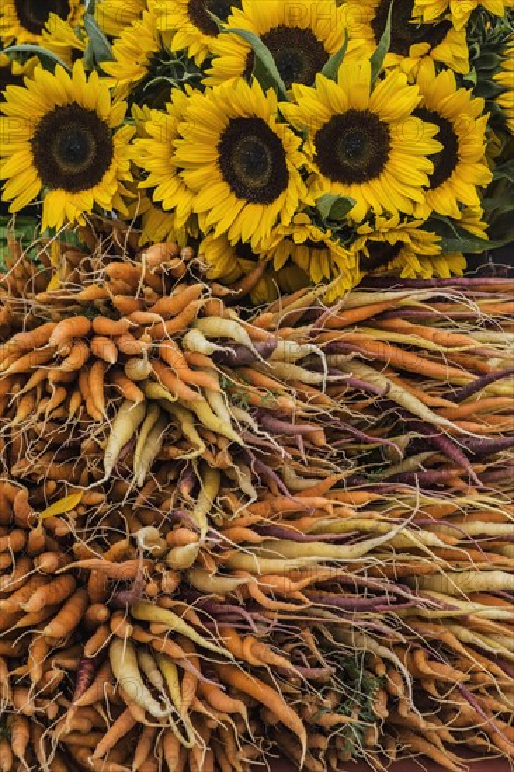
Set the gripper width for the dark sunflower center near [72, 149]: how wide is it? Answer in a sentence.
Width-wise, the dark sunflower center near [72, 149] comes in at 0.07 metres.

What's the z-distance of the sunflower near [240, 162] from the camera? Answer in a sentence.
The distance between the lens and the sunflower near [240, 162] is 1.26 metres.

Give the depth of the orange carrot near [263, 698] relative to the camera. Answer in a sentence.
In camera coordinates, the orange carrot near [263, 698] has a depth of 1.15 metres.

